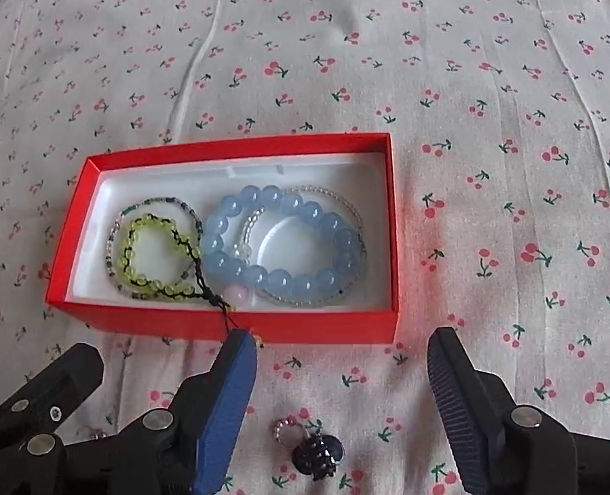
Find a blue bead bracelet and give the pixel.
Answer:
(282,248)

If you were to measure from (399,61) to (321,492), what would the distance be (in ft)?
0.91

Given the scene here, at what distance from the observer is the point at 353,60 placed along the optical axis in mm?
274

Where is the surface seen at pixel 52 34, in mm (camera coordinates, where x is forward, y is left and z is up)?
(377, 305, 244)

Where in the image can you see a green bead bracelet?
[153,248]

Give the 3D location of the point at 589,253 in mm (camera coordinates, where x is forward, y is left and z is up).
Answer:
(198, -162, -5)

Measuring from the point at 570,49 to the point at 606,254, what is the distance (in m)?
0.19

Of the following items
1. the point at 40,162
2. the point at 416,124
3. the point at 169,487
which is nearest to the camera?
the point at 169,487

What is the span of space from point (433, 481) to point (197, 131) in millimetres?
265

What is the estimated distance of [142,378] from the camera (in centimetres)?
22.0

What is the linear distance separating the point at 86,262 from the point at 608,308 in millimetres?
292

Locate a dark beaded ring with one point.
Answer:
(312, 448)

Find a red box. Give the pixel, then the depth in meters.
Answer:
(215, 321), 0.184 meters

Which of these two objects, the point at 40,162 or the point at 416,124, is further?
the point at 40,162

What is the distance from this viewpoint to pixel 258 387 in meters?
0.21

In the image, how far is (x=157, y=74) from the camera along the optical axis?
0.32 metres

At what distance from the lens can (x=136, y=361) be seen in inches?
8.85

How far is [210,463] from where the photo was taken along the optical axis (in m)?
0.07

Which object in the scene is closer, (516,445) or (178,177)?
(516,445)

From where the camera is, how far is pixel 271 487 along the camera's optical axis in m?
0.19

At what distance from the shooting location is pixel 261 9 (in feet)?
1.08
